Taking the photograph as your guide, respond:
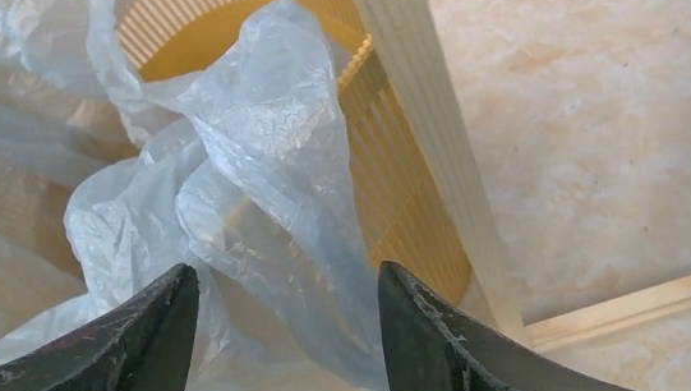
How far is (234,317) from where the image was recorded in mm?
167

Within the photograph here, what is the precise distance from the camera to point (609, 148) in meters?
0.441

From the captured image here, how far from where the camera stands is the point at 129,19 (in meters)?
0.347

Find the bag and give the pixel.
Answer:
(15,183)

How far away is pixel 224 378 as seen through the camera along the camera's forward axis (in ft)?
0.579

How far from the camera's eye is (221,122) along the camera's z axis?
0.513ft

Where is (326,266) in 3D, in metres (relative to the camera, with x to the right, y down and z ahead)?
(-0.006, 0.020, 0.156)

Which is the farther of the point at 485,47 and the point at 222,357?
the point at 485,47

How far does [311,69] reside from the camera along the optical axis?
0.162 meters

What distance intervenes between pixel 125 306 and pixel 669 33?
496 mm

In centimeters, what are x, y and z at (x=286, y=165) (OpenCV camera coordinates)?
(-1.6, -0.8, 15.1)

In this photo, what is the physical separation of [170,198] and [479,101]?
1.255ft

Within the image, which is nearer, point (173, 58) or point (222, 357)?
point (222, 357)

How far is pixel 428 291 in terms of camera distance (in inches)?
4.78

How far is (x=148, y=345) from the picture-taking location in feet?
0.319

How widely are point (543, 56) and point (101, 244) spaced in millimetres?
432

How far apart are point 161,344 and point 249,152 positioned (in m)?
0.062

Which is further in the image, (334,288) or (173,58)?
(173,58)
